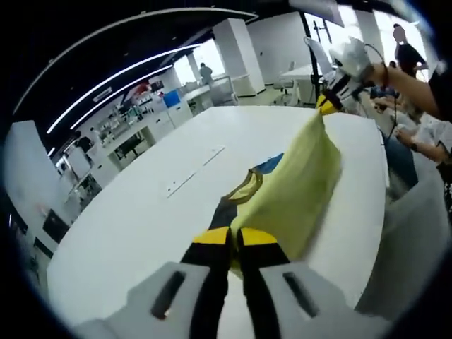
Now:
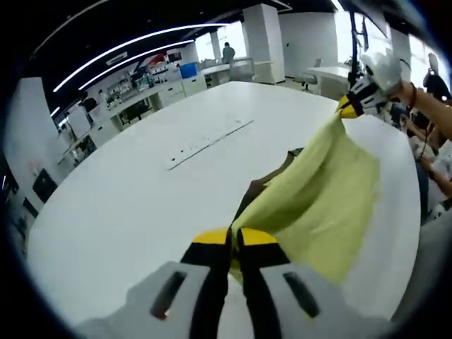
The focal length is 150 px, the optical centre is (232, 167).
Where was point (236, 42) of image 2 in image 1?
[212, 60]
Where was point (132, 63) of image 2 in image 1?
[117, 96]
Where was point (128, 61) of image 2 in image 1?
[114, 95]
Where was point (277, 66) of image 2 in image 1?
[255, 76]
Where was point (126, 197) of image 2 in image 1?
[139, 221]
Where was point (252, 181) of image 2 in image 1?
[221, 196]
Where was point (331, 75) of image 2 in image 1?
[305, 76]
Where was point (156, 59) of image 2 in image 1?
[140, 89]
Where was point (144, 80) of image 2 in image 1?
[132, 112]
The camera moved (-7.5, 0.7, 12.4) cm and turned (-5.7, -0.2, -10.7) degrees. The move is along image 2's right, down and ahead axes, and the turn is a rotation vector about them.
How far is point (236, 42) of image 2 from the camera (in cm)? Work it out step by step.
Same point in image 1: (212, 60)
Lens distortion: too large to triangulate
Estimated depth: about 384.2 cm
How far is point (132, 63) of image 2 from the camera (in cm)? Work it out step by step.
Same point in image 1: (117, 96)
Lens distortion: too large to triangulate
Estimated depth: about 377.5 cm
